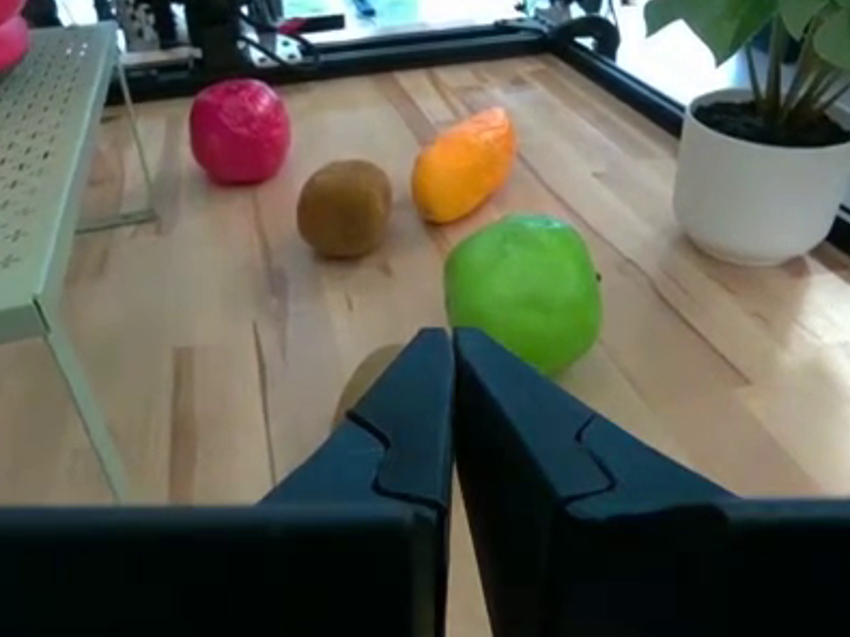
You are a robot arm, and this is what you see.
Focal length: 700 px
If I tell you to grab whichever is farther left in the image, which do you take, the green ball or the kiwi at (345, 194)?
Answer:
The kiwi
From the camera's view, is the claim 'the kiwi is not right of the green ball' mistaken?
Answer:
No
